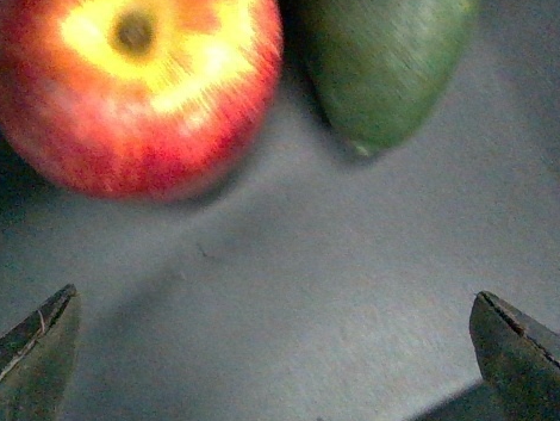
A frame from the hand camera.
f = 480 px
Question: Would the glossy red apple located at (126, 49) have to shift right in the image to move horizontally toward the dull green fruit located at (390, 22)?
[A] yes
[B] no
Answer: [A]

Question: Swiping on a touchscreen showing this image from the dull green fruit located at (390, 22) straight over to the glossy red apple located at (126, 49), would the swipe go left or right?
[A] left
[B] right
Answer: [A]

